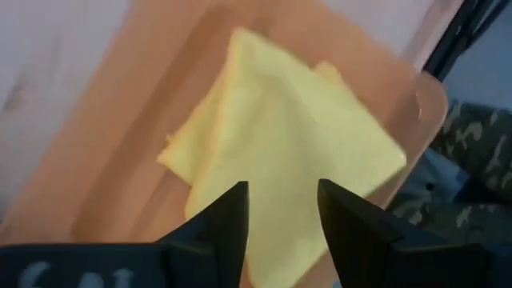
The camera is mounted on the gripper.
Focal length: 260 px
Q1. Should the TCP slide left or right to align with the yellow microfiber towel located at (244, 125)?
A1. For the yellow microfiber towel located at (244, 125), it's left.

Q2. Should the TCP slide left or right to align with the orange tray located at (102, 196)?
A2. For the orange tray located at (102, 196), it's left.

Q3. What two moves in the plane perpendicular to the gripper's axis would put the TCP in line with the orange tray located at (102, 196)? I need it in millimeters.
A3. The alignment correction needed for the orange tray located at (102, 196) in the gripper frame is 141 mm left and 57 mm down.

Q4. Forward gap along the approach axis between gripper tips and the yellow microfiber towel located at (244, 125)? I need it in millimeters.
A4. It's 75 mm.

